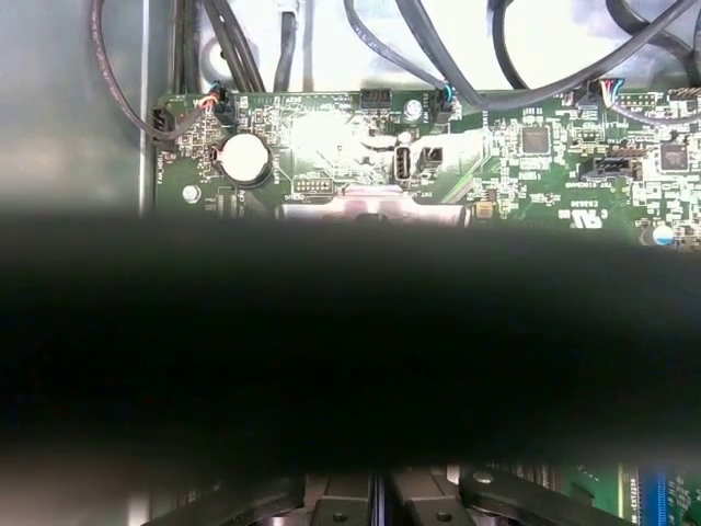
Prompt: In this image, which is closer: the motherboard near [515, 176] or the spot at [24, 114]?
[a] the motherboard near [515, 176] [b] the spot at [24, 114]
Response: [b] the spot at [24, 114]

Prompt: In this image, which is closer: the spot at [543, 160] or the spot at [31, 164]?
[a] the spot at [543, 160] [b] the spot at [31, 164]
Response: [b] the spot at [31, 164]

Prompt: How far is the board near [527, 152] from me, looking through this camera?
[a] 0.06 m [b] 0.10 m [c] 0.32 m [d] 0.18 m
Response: [d] 0.18 m

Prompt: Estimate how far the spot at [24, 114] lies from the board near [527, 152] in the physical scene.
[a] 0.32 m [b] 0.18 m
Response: [b] 0.18 m

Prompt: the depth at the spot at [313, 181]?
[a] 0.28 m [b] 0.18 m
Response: [b] 0.18 m

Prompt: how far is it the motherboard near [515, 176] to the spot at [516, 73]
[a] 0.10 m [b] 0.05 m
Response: [b] 0.05 m

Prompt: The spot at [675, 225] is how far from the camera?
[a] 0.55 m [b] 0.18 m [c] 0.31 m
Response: [b] 0.18 m

